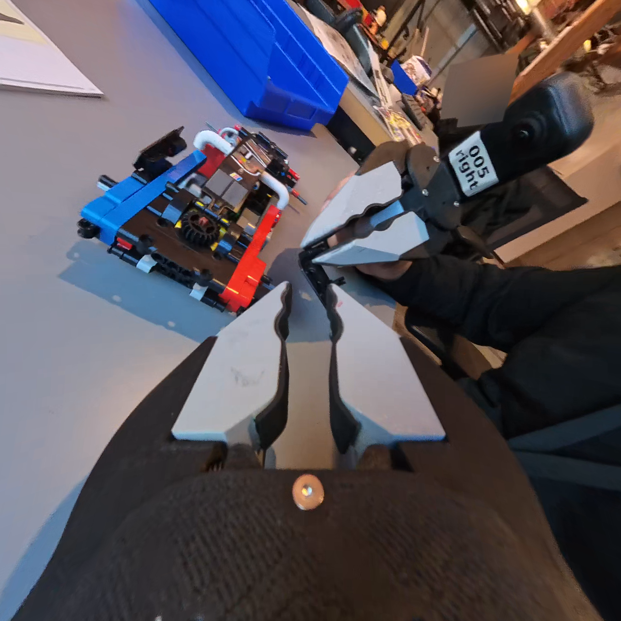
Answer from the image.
[request] Report the depth value at point x=52, y=423. Give it in inches.
[reply] 4 inches
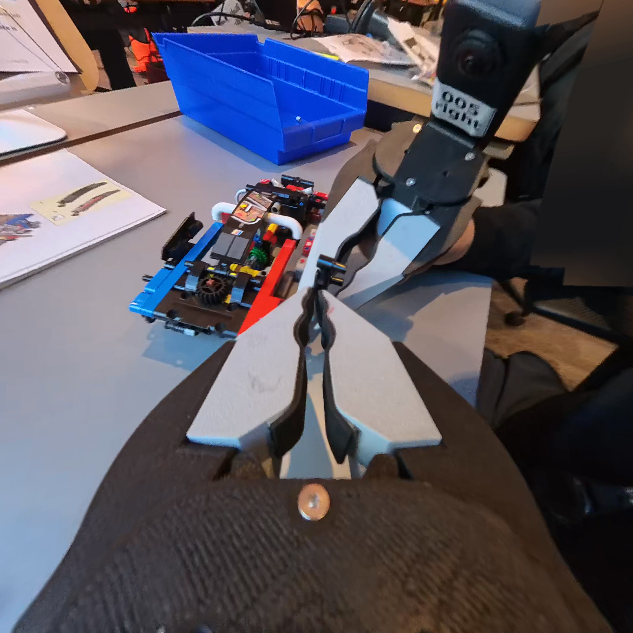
[request] Report the depth value at point x=32, y=346. Give it in inches.
[reply] 8 inches
